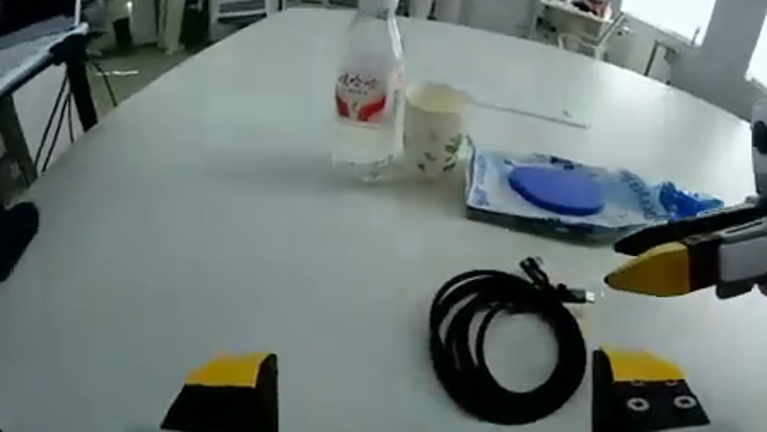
The object referred to as the paper cup is roughly 9 centimeters long.
The real width of the paper cup is roughly 5 centimeters.
The distance between the lens and the paper cup is 32 centimeters.
